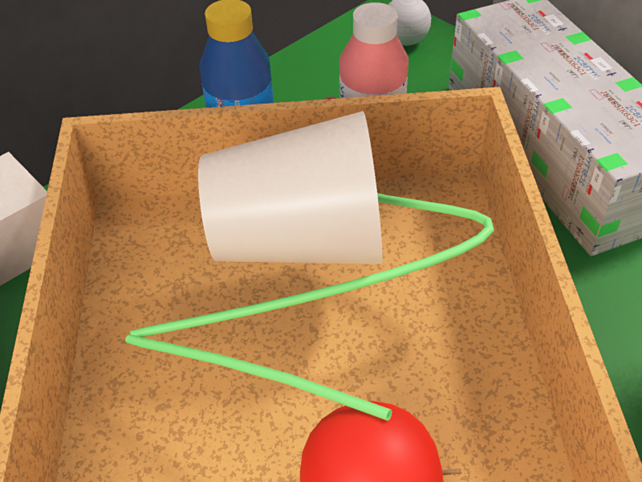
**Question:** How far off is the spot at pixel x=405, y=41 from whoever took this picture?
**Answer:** Roughly 696 millimetres.

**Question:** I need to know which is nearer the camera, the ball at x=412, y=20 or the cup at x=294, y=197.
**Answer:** The cup, I think.

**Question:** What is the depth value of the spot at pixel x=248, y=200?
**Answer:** 429 millimetres or so.

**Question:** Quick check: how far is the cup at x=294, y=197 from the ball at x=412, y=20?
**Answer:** Around 319 millimetres, point to point.

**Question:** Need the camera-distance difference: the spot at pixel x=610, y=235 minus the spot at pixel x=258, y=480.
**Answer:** It's 95 millimetres deeper.

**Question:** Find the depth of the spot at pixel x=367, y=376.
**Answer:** Somewhere near 482 millimetres.

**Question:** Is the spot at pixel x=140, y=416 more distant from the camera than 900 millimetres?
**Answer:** No.

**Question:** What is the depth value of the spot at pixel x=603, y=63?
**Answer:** I'd say 570 millimetres.

